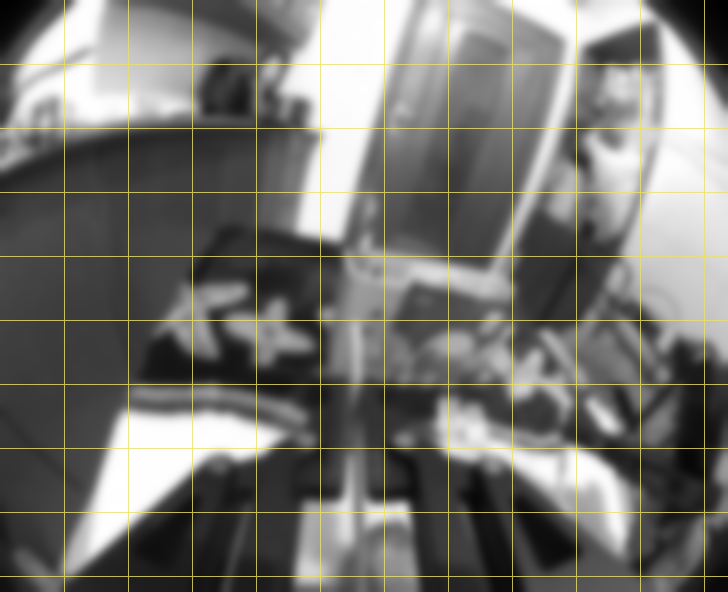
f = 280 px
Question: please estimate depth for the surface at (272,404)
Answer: 22.0 centimeters

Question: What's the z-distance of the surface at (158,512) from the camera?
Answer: 4.1 centimeters

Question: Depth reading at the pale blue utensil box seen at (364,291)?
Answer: 21.7 centimeters

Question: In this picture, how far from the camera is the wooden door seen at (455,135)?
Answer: 116.3 centimeters

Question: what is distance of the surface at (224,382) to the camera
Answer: 22.0 centimeters

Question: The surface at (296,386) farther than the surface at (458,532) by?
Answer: 19.6 centimeters

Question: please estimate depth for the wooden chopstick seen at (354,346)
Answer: 13.0 centimeters

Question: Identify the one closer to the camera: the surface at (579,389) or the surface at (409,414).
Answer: The surface at (409,414)

